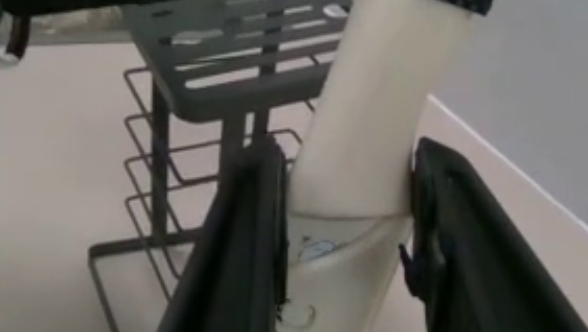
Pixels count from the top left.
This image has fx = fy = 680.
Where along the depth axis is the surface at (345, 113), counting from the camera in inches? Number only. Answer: 4.3
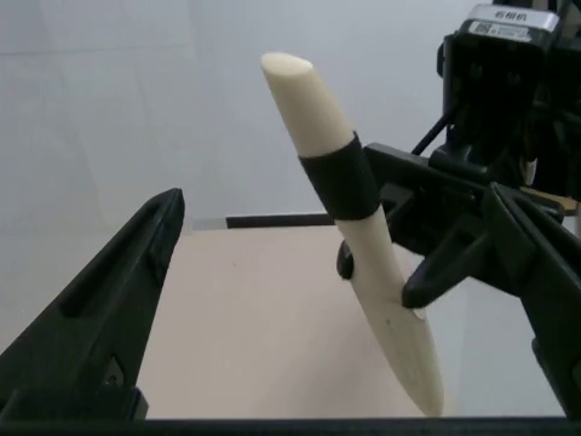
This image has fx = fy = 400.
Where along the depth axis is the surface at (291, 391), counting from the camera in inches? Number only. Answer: 17.7
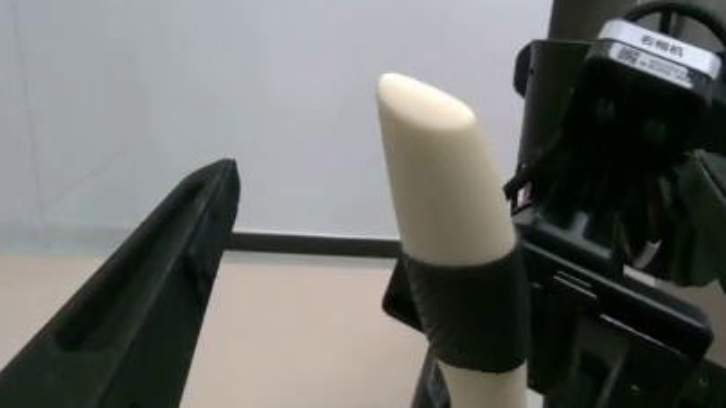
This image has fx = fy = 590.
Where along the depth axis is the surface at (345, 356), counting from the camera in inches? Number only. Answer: 24.7
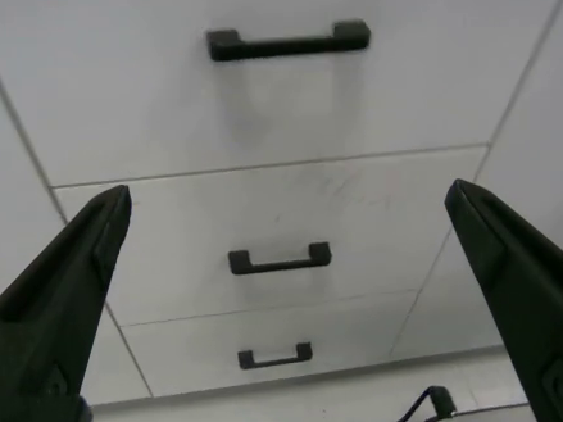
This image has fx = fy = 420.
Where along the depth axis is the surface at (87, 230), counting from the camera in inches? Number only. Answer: 4.1
